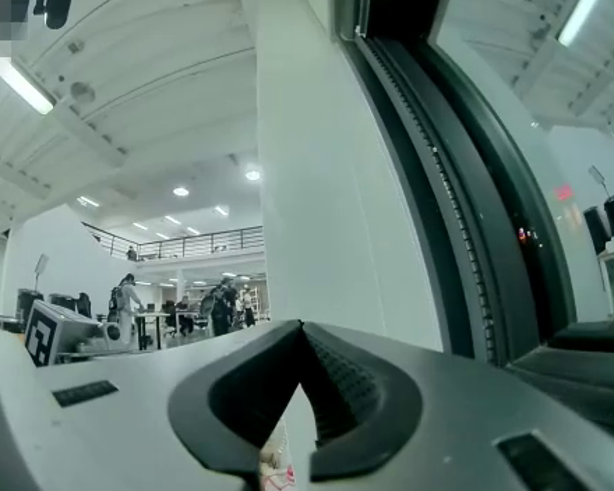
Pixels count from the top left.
Relative to the camera, pixel (349, 169) sits at a depth of 14 inches.
Weighing pixel (285, 163) against pixel (130, 126) for camera distance, the nearer is pixel (285, 163).
Relative to the camera, pixel (330, 144) sits at a depth of 14 inches.
From the camera's viewpoint, the farther of pixel (120, 115) and pixel (279, 243) is pixel (120, 115).
The distance between the lens and pixel (154, 80) is 41 inches.
